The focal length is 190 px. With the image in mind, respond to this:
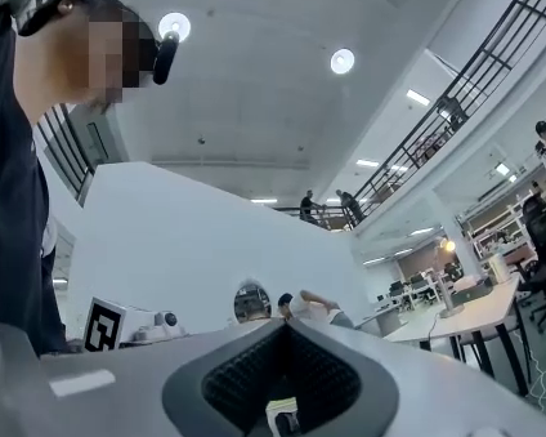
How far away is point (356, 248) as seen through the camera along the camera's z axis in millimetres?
5144

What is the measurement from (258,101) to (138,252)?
4.58 m

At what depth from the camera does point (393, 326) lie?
6.410 ft

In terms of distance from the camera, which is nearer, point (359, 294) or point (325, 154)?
point (359, 294)

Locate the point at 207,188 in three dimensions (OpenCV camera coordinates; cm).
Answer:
(-98.2, -44.6, 287.3)

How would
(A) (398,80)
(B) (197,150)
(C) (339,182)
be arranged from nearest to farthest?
1. (A) (398,80)
2. (B) (197,150)
3. (C) (339,182)

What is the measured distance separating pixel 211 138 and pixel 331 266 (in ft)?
16.16

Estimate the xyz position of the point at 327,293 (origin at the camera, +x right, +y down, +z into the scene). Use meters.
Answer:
(0.754, 1.048, 2.538)

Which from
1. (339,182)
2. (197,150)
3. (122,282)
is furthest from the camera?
(339,182)

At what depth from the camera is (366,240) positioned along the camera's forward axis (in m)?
4.82

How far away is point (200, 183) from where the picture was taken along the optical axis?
9.448 feet

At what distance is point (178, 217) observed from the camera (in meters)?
2.48

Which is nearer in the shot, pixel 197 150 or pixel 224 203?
pixel 224 203

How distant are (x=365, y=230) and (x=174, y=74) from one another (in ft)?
19.95

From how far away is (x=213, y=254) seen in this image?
2.37m

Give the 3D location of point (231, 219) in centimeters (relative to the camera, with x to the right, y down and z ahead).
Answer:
(-58.7, 1.7, 271.0)

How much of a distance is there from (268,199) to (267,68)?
16.952 feet

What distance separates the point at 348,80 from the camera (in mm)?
4334

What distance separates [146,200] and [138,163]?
799 millimetres

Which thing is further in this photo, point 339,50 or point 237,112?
point 237,112

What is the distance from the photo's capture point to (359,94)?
4.45 m

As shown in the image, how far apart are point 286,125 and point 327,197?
3.54 m

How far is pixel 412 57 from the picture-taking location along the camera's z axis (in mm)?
2893
